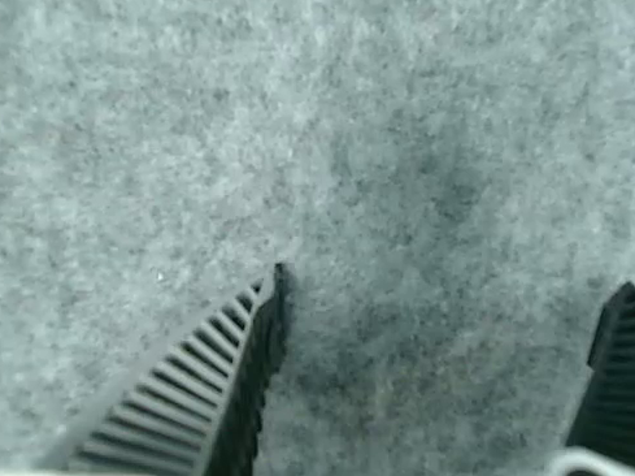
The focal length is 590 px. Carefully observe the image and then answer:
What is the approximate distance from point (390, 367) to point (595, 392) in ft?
0.171

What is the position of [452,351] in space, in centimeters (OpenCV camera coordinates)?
(3.2, 2.7, 14.1)

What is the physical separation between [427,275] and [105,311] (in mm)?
69

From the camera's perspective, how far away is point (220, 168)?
0.116 metres

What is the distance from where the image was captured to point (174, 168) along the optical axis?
11.4cm

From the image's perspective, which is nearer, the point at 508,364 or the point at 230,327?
the point at 230,327

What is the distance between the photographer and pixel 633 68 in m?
0.132

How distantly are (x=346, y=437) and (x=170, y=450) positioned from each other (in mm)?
66

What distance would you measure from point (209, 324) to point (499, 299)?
7.2cm

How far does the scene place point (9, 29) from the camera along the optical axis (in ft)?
0.335

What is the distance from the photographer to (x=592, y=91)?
132 mm

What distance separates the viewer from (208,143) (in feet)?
0.374

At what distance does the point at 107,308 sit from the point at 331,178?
0.052 m

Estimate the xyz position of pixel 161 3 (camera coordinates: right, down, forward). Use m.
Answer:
(-0.028, -0.042, 0.105)

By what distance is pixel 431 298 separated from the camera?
0.137m

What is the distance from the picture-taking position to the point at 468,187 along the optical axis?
0.131 m

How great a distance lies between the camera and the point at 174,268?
119 millimetres

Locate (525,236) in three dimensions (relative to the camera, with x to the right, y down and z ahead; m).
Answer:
(0.049, 0.000, 0.138)

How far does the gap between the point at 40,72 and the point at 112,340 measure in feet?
0.171
